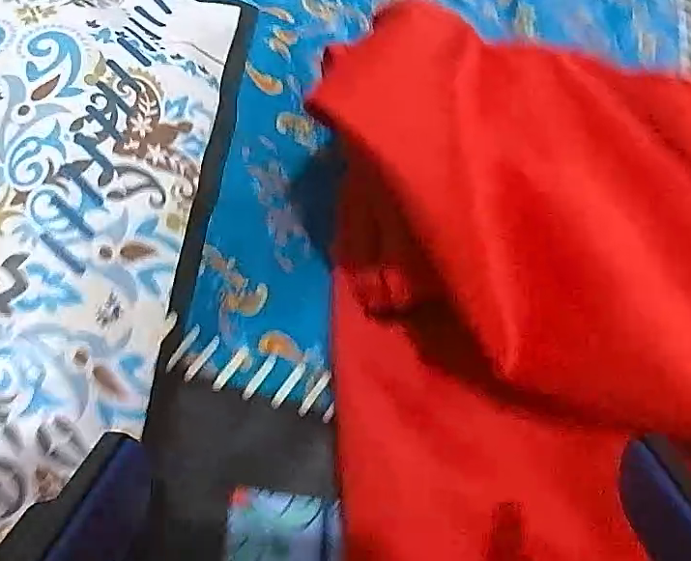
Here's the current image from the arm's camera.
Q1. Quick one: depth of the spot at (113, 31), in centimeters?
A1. Around 16.8 cm.

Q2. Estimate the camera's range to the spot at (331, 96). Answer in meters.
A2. Around 0.154 m.

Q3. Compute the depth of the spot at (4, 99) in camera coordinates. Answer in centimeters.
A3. Around 14.4 cm.

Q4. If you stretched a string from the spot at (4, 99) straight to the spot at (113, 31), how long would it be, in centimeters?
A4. Around 4.3 cm.

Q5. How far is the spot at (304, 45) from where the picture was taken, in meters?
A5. Around 0.220 m.

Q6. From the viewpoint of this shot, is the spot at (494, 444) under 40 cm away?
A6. Yes.

